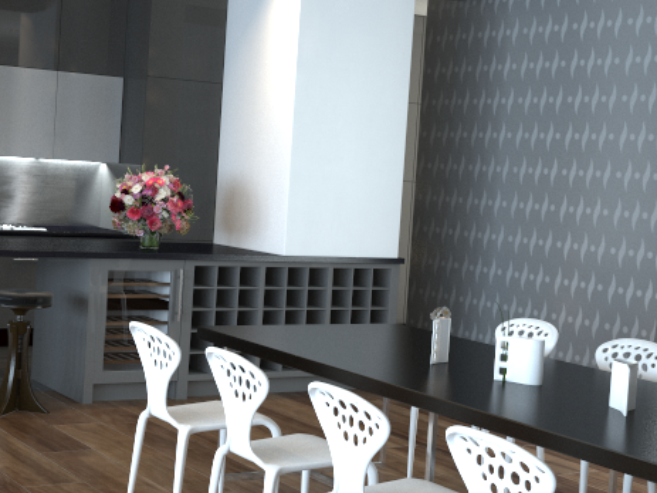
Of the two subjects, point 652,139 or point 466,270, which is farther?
point 466,270

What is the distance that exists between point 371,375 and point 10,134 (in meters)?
5.92

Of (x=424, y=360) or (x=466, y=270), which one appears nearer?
(x=424, y=360)

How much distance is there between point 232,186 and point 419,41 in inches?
134

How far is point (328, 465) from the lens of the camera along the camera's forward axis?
464 centimetres

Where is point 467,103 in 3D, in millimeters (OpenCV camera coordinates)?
(1056, -1092, 9608)

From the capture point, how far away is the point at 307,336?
5.91m

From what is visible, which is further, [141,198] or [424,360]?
[141,198]

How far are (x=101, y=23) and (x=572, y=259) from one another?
434cm

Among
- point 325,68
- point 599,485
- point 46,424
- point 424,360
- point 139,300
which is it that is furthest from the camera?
point 325,68

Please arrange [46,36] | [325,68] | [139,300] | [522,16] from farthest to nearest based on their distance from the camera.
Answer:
1. [46,36]
2. [522,16]
3. [325,68]
4. [139,300]

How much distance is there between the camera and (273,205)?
27.7 feet

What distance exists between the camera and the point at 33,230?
9.71 meters

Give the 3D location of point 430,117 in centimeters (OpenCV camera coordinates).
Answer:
(81, -102, 998)

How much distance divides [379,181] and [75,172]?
320 cm

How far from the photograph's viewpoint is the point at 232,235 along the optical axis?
8895 mm

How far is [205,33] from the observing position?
408 inches

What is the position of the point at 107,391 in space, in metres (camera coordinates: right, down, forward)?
(-1.38, 0.90, 7.81)

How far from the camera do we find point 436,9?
9946 millimetres

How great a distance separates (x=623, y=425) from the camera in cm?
419

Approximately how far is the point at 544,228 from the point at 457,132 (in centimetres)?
122

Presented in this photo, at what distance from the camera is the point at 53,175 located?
10558mm

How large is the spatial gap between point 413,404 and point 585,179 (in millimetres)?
4344
